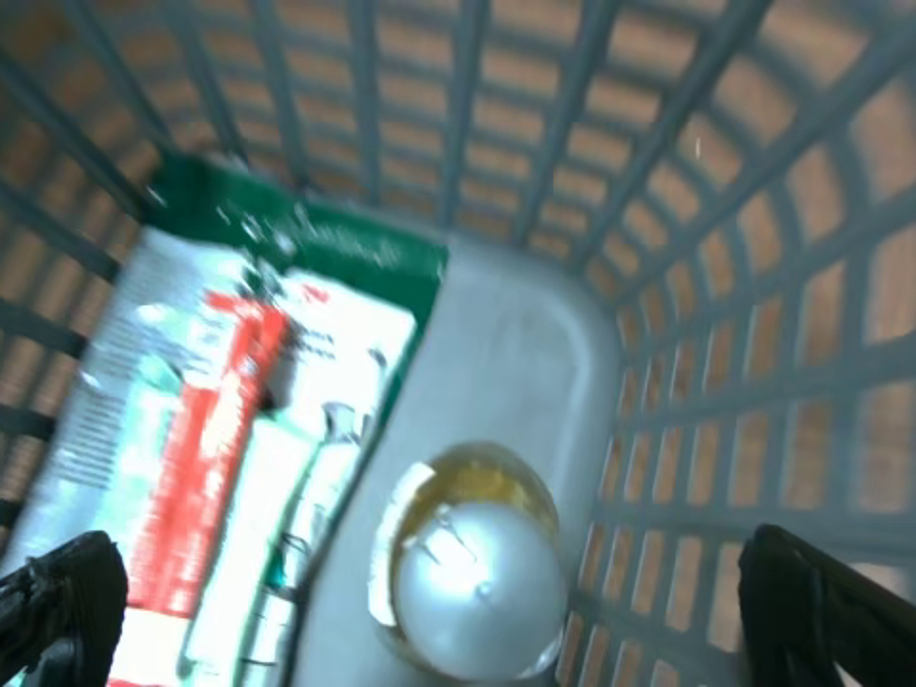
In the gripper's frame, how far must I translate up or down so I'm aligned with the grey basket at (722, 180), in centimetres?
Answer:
It's 3.5 centimetres up in the gripper's frame.
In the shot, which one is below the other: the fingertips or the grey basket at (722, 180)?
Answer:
In the shot, the fingertips are below the grey basket at (722, 180).
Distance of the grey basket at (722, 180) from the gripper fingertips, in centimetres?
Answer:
Something like 15.0 centimetres.
